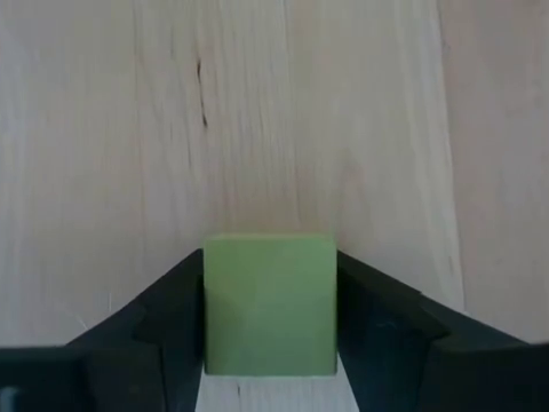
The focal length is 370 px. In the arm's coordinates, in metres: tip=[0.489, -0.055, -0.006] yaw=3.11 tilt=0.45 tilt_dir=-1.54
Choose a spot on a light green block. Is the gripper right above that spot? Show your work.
Light green block: at (270, 302)
Spot straight below the gripper: (276, 268)
Error right in the image ≈ -0.003 m
Error up in the image ≈ -0.005 m
Image right, in the arm's axes = (cos(yaw), sin(yaw)) = (cos(3.11), sin(3.11)) = (-1.000, 0.032)
Image up, in the arm's axes = (-sin(yaw), cos(yaw)) = (-0.032, -1.000)
Move = error right × image right + error up × image up = -0.003 × (-1.000, 0.032) + (-0.005) × (-0.032, -1.000) = (0.003, 0.005) m
Target = tip + move = (0.489, -0.055) + (0.003, 0.005) = (0.492, -0.050) m
Length of the move = √(0.003² + 0.005²) = 0.006 m
Lined up (within 0.02 m)? 0.006 < 0.02, so yes
